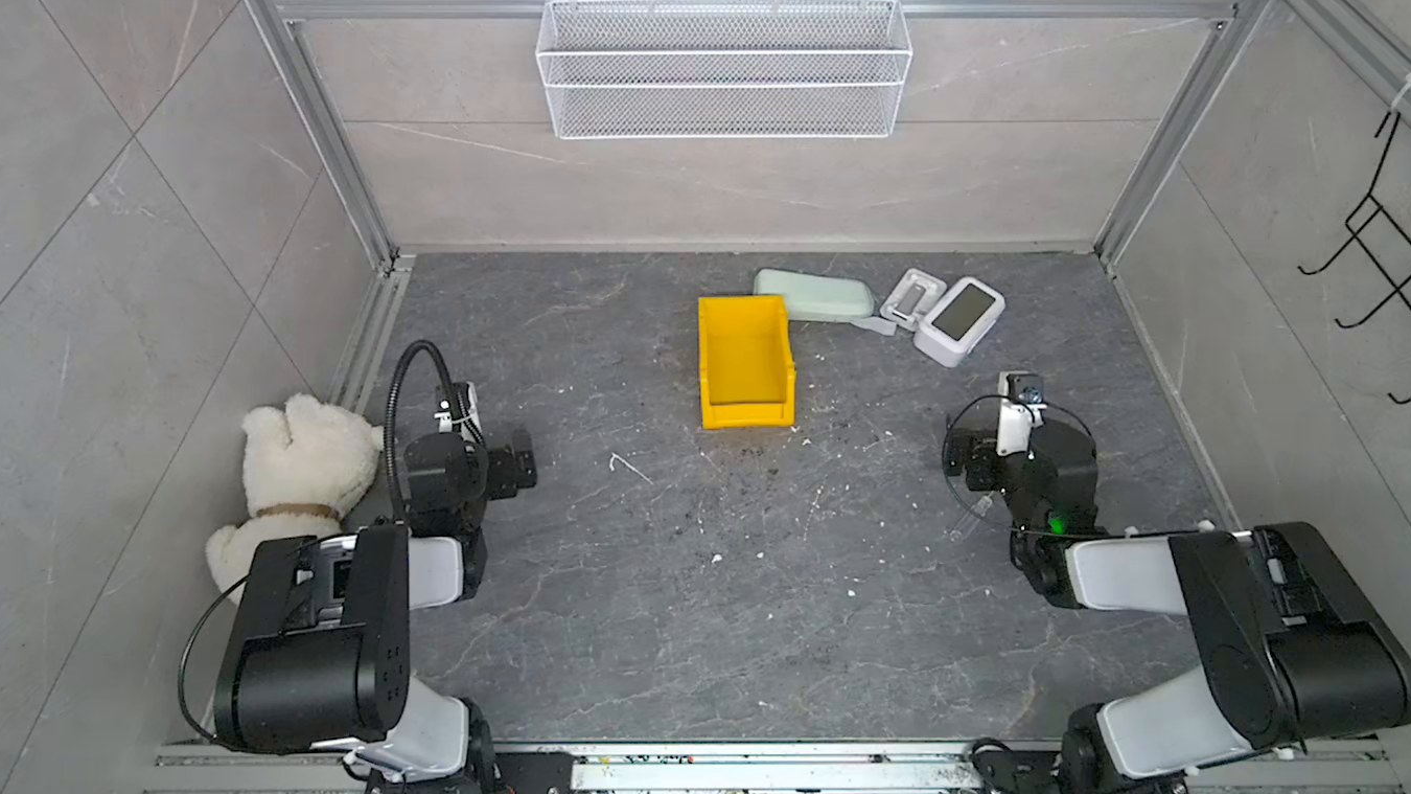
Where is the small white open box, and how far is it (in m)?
(907, 304), 1.144 m
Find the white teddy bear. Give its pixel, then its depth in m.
(306, 462), 0.883 m
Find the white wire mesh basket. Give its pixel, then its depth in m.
(652, 64), 0.923 m
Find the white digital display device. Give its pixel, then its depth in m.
(968, 314), 1.094 m
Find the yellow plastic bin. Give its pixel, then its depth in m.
(746, 367), 1.061 m
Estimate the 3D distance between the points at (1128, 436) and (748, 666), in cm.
59.6
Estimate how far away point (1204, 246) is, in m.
1.06
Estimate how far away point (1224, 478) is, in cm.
103.0
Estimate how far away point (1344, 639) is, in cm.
46.6
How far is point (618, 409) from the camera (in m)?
1.04
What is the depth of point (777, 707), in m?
0.80
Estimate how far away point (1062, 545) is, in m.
0.70
